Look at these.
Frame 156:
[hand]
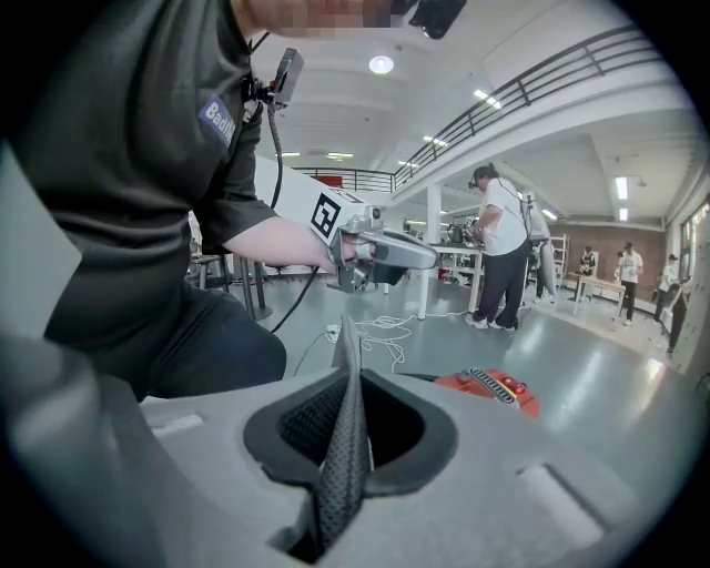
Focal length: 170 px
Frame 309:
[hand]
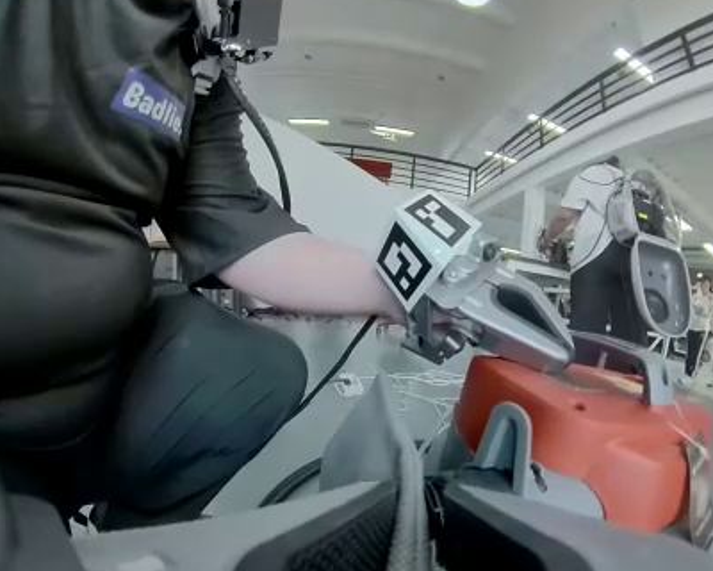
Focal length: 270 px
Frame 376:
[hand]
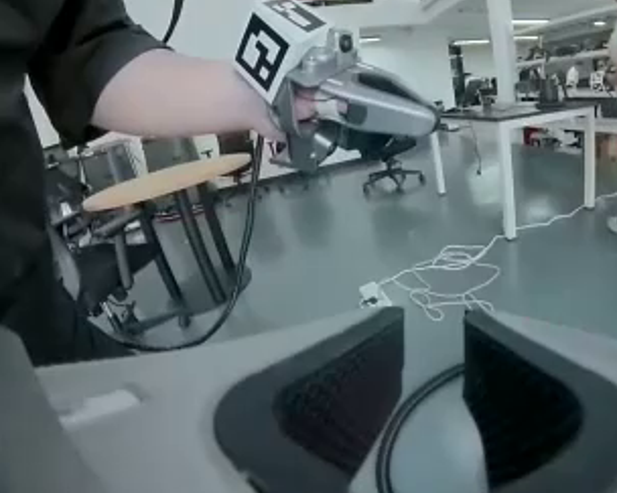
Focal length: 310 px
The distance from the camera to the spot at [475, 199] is 2.30 meters.
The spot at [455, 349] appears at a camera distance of 1.13 meters.
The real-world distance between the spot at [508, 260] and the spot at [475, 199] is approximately 1.04 meters.
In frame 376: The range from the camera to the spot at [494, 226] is 1.81 meters.
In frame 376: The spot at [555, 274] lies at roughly 1.20 meters from the camera.
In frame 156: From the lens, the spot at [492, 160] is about 2.06 meters away.
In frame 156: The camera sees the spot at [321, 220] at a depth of 0.27 meters.
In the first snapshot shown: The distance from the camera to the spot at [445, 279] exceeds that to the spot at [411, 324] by 2.46 meters.
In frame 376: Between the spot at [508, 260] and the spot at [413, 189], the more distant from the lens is the spot at [413, 189].
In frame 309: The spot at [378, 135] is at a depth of 8.18 meters.
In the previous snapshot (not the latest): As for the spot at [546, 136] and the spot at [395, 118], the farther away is the spot at [395, 118].
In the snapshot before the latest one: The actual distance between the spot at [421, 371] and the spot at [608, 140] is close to 3.39 meters.
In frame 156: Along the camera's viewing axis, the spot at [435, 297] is 2.51 meters out.
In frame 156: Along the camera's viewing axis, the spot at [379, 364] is 0.99 meters out.
